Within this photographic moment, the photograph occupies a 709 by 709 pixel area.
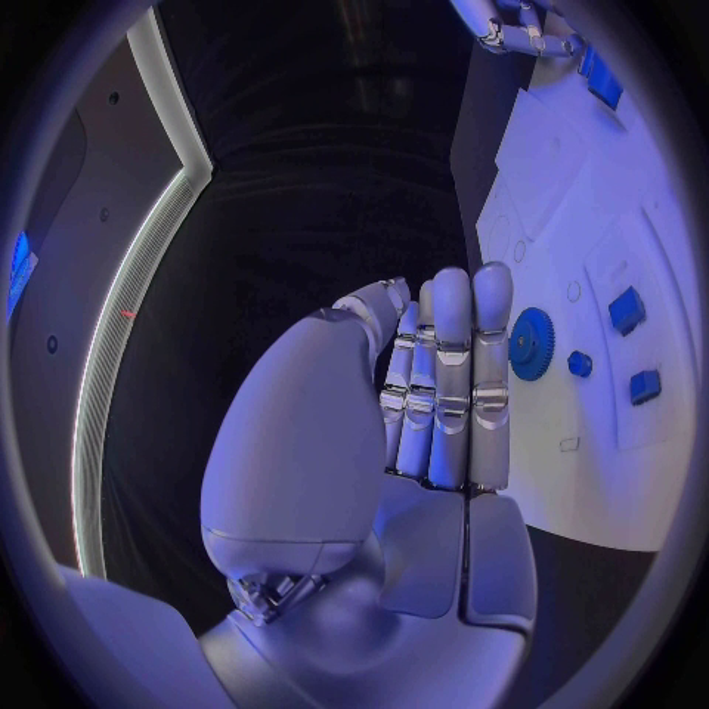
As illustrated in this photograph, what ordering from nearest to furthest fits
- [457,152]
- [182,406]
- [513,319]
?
1. [513,319]
2. [457,152]
3. [182,406]

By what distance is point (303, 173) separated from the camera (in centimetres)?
81.8

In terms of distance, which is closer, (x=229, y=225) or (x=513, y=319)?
(x=513, y=319)

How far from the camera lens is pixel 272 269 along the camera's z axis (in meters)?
0.748

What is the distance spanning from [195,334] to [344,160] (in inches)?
37.38

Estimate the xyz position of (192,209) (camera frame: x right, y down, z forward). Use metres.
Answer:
(-1.029, -0.727, 0.870)

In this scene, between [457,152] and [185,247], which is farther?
[185,247]

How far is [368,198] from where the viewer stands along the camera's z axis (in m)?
0.770

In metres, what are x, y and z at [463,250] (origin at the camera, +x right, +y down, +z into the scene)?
(0.416, -0.334, 0.700)

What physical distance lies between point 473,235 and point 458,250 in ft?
1.464

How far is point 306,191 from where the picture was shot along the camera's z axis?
0.800m

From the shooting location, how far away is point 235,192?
84.3cm

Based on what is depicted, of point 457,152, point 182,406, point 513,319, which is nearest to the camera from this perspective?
point 513,319

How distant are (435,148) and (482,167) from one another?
30.04 inches

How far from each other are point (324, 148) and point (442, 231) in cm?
69.7

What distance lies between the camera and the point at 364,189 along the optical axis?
0.778 metres

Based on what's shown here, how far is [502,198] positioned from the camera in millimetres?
211

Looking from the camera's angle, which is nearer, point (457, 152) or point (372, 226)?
point (457, 152)

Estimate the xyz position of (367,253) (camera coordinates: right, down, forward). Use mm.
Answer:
(33, -310, 732)

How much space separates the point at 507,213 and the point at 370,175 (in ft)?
2.576

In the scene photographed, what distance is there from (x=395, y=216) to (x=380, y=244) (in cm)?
13.3

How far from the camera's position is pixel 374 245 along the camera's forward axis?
28.93 inches

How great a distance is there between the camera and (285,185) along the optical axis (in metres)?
0.814
